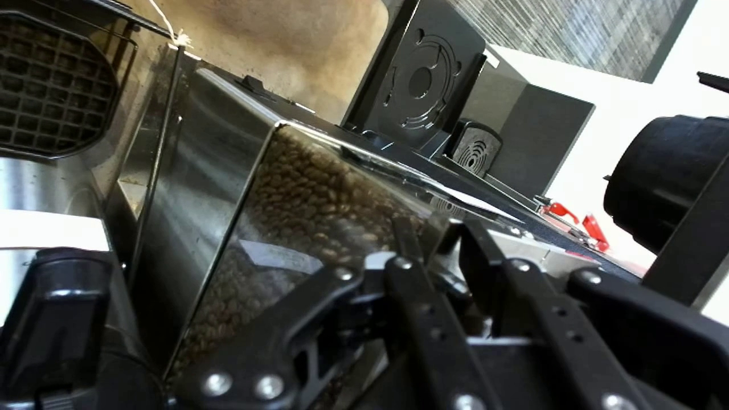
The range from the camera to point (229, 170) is 11.6 inches.
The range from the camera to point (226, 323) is 10.4 inches.
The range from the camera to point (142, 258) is 14.5 inches.
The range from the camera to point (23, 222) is 10.5 inches.
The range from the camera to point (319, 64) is 22.4 inches.
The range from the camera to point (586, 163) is 32.2 inches.
